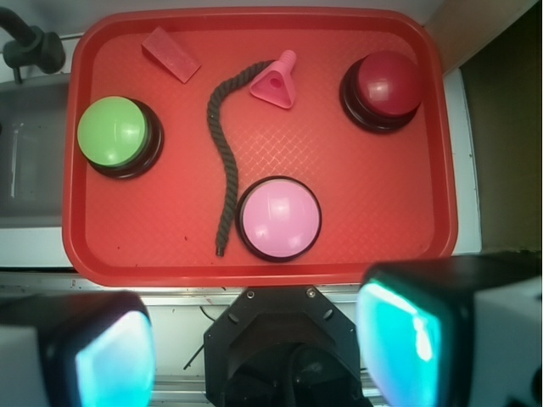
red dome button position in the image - x=388, y=83
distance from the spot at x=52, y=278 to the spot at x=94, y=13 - 31.6 cm
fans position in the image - not found
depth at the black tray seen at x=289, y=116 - not visible
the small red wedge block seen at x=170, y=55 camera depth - 30.4 cm
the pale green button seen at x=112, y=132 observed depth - 26.7 cm
